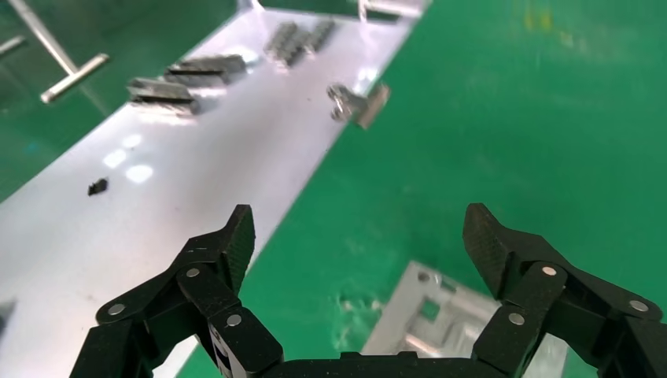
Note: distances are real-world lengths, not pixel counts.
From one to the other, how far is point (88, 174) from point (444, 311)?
0.606 meters

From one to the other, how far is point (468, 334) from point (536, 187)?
15.2 cm

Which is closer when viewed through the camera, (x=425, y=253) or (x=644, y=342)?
(x=644, y=342)

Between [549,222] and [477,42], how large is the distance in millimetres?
269

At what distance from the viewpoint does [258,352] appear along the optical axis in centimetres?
7.9

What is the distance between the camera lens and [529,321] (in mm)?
85

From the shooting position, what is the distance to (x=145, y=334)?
0.095 metres

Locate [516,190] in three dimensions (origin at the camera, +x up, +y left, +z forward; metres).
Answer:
(0.003, -0.162, 0.302)

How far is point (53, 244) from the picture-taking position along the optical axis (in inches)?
19.91

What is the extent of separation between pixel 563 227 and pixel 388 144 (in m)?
0.170

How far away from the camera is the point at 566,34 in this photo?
42.9 cm

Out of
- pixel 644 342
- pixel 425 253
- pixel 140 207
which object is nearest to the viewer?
pixel 644 342

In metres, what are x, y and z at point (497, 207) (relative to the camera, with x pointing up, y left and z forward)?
(-0.012, -0.141, 0.295)

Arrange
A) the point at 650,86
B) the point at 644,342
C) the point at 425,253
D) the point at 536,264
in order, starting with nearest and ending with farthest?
the point at 644,342 < the point at 536,264 < the point at 425,253 < the point at 650,86

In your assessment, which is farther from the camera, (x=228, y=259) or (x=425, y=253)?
(x=425, y=253)

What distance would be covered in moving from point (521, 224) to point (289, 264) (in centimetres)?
19.5

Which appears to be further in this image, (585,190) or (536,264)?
(585,190)

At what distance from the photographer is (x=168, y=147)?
558 mm

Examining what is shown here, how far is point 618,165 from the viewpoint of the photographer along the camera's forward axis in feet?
1.002

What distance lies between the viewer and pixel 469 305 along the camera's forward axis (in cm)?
24.3

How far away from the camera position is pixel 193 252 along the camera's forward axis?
121 millimetres

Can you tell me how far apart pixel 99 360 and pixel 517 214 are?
29.8 centimetres

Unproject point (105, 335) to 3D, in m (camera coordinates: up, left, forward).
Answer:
(-0.035, 0.057, 0.084)
